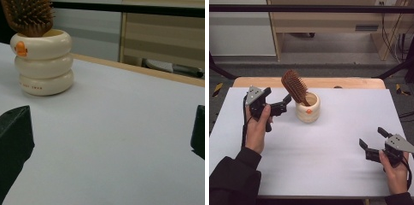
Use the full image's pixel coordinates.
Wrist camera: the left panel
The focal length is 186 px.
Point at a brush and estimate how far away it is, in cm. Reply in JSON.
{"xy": [28, 17], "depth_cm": 30.6}
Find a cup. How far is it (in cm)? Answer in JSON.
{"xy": [43, 64], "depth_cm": 29.9}
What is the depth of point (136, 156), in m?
0.211
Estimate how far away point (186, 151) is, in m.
0.218
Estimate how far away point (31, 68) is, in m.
0.298
